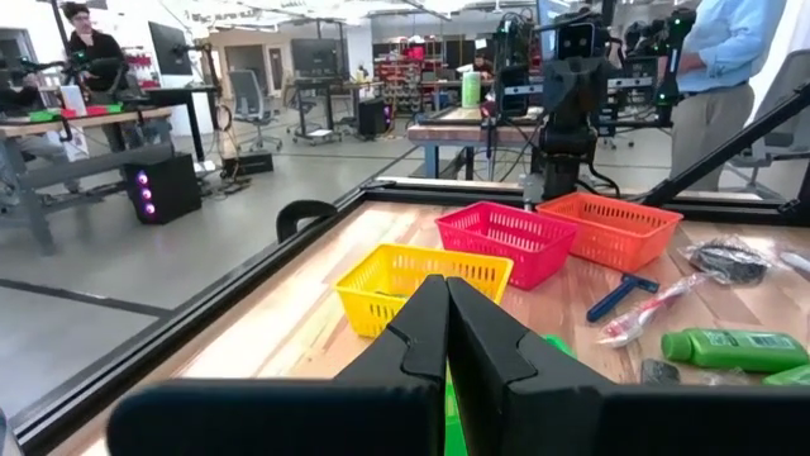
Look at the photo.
If the red basket at (630, 242) were shoved to the right across the picture, would it head toward the middle or the edge?

the edge

To set a cup down right next to the red basket at (630, 242), which side of the image should it go on, left or right?

right

